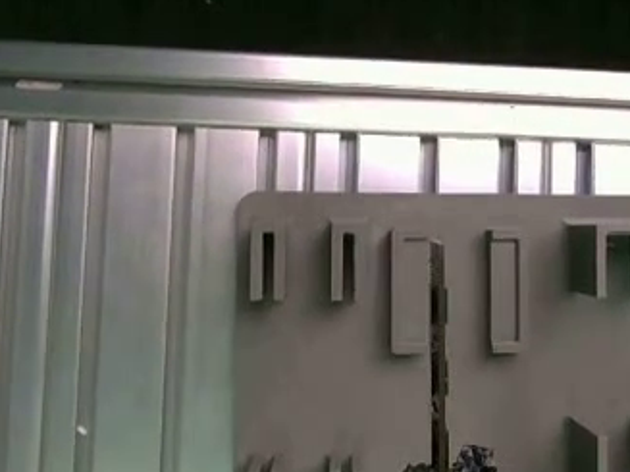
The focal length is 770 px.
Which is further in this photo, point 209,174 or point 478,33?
point 478,33

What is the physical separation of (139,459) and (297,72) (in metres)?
0.20

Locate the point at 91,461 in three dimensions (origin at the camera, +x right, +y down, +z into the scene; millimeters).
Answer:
(-103, 105, 376)

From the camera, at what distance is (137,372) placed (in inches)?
14.76

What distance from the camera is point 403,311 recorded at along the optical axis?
35.7 cm

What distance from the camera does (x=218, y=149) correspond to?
372 mm

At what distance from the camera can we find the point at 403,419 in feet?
1.21

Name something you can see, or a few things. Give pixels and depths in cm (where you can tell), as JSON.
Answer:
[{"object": "fixture plate", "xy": [355, 399], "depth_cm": 36.8}, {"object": "ram", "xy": [438, 340]}]

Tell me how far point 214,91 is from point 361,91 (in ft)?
0.23

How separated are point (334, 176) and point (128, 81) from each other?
4.30 inches

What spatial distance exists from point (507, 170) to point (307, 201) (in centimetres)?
10.1

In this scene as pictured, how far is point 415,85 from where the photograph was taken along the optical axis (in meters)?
0.37

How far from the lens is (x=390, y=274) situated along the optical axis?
1.196 ft

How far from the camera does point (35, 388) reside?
1.233ft

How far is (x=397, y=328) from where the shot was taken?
1.169ft

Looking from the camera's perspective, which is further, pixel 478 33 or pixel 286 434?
pixel 478 33

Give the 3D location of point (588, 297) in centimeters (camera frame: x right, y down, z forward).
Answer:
(13.4, 3.0, 36.5)
